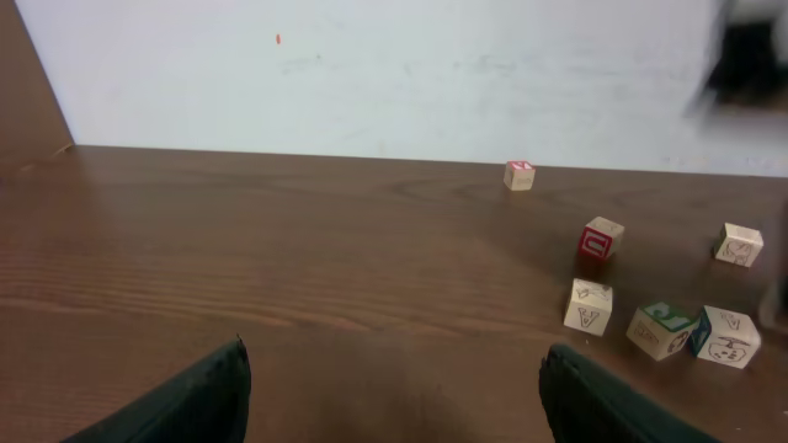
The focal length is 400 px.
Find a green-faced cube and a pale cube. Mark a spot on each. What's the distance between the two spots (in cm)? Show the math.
Green-faced cube: at (661, 331), depth ≈ 29.1 cm
Pale cube: at (589, 307), depth ≈ 30.8 cm
Difference across the image ≈ 4.8 cm
Depth difference = 30.8 - 29.1 = 1.7 cm
Straight-line distance = sqrt(difference across the image^2 + depth difference^2) = sqrt(4.8^2 + 1.7^2) = 5.1 cm
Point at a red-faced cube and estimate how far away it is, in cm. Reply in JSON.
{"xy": [601, 238], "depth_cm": 39.3}
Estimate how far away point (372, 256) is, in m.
0.404
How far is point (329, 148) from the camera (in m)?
0.608
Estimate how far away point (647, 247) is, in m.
0.423
